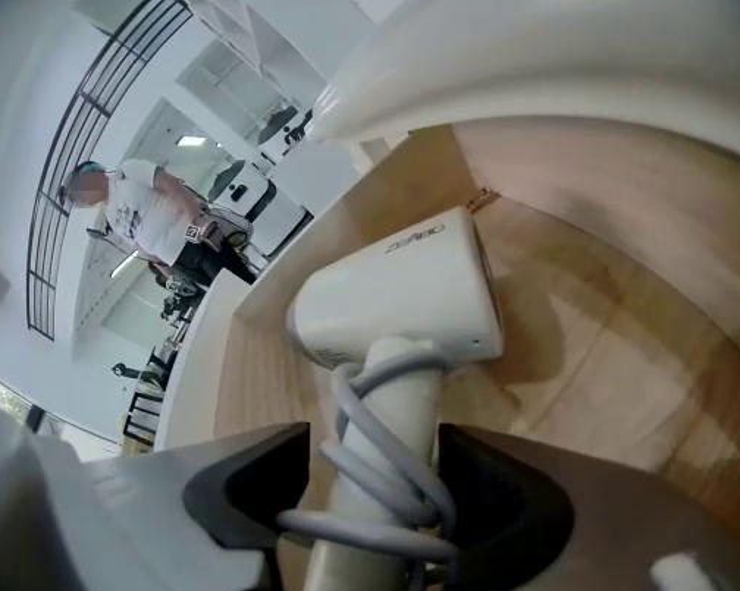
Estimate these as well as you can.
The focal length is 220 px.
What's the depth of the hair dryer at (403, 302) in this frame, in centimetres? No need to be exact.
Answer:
9 cm
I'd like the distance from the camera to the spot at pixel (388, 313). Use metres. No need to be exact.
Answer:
0.09 m
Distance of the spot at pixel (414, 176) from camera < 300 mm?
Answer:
yes
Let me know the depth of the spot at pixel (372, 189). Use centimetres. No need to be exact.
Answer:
16 cm
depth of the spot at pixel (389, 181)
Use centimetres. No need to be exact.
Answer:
16 cm
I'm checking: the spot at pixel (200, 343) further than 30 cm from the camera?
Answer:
no
